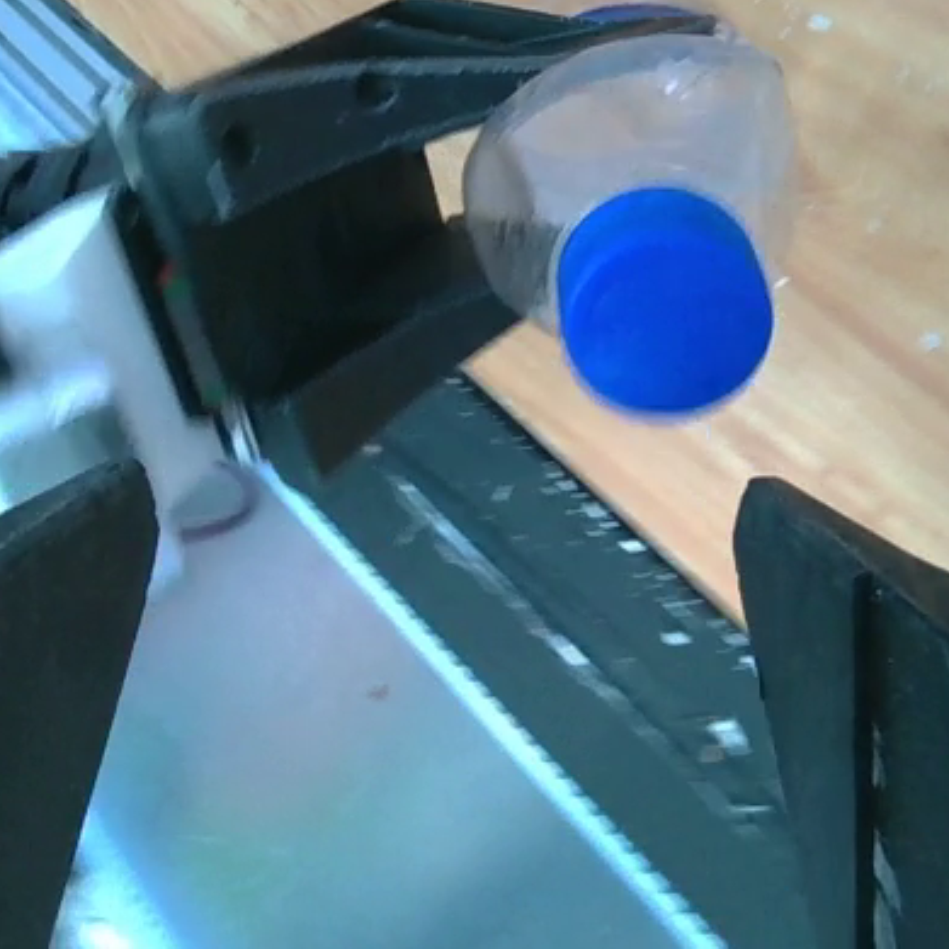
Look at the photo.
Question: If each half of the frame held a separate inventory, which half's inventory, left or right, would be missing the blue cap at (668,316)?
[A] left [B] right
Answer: A

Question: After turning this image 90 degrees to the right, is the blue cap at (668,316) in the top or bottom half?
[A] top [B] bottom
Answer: B

